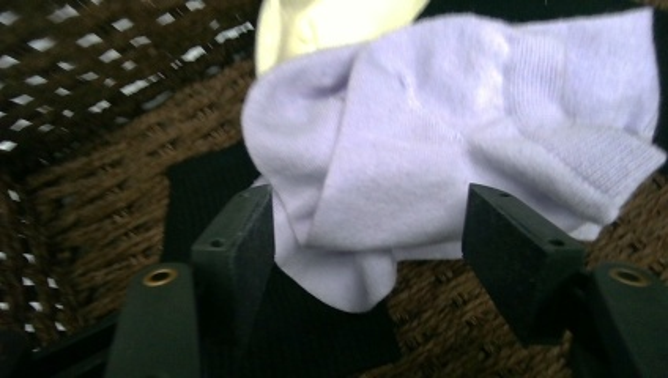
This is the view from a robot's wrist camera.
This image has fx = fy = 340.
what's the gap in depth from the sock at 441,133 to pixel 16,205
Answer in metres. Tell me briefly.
0.034 m farther.
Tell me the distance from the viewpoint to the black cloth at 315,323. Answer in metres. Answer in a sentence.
The black cloth at 315,323 sits about 0.135 m away.
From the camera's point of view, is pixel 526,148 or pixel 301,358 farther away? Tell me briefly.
Probably pixel 301,358.
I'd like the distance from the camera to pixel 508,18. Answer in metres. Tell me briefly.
Depth: 0.126 m.
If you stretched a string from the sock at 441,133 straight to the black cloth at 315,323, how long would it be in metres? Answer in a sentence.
That's roughly 0.087 m.
